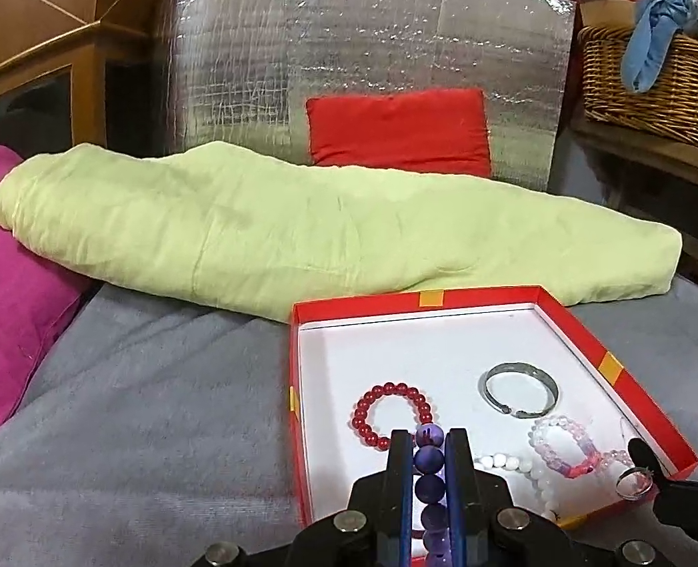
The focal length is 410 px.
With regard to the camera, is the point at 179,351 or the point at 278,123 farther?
the point at 278,123

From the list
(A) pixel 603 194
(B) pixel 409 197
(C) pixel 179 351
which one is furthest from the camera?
(A) pixel 603 194

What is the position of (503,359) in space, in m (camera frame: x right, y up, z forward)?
(0.137, -0.067, 0.342)

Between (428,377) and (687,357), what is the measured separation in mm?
320

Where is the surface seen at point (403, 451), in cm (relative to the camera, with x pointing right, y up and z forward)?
(1.4, -4.6, 10.5)

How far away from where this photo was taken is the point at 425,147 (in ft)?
2.82

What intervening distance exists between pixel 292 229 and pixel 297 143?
1.961 ft

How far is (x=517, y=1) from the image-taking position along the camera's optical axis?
0.76 meters

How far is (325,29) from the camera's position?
0.82m

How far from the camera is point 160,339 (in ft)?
1.25

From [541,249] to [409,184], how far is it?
231mm

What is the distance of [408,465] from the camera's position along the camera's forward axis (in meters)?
0.10

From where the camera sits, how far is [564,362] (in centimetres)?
33.6

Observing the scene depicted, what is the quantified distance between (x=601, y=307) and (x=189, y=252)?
1.562 ft

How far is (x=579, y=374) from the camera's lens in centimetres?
31.8

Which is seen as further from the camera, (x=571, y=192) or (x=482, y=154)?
(x=571, y=192)

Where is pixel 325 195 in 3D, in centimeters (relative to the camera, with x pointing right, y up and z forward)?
(-3.0, 10.7, 49.5)

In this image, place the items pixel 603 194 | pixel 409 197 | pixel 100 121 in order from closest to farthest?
pixel 409 197 < pixel 100 121 < pixel 603 194

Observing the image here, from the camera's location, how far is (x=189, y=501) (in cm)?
22.4

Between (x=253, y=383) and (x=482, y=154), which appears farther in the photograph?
(x=482, y=154)

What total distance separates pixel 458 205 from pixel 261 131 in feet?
2.04

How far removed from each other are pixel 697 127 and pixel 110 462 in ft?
3.13

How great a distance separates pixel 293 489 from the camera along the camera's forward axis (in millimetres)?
236
